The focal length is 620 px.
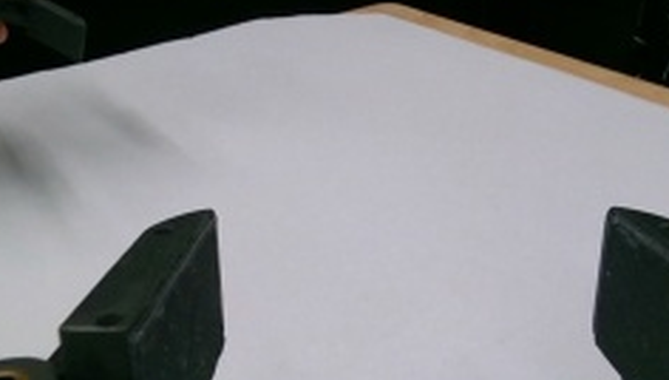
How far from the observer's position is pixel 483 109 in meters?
0.435

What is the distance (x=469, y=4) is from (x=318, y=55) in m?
1.115

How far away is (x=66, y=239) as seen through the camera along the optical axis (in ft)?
1.070

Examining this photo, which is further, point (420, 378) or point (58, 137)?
point (58, 137)

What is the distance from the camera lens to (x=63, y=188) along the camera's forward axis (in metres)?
0.371

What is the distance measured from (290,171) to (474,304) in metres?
0.152

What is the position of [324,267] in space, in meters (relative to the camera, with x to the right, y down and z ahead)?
(-0.005, 0.037, 0.294)

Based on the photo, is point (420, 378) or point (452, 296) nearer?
point (420, 378)

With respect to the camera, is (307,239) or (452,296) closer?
(452,296)

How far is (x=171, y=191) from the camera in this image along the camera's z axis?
360 millimetres

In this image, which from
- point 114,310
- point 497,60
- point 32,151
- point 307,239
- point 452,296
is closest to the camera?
point 114,310

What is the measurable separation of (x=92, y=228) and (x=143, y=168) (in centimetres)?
6.4

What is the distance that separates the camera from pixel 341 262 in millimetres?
297

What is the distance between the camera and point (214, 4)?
128.1 centimetres

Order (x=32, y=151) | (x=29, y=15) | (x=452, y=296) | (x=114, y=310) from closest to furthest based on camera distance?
1. (x=114, y=310)
2. (x=452, y=296)
3. (x=29, y=15)
4. (x=32, y=151)

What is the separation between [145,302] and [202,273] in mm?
17

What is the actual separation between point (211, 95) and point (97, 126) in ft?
0.281

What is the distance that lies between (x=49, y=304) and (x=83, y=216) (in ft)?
0.236

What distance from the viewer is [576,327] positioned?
251 millimetres

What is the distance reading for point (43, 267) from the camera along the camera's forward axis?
0.307 metres

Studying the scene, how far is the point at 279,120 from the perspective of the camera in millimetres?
433

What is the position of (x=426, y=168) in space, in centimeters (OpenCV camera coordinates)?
(5.5, -1.3, 36.8)

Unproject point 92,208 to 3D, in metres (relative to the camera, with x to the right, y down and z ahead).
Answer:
(-0.136, 0.010, 0.351)
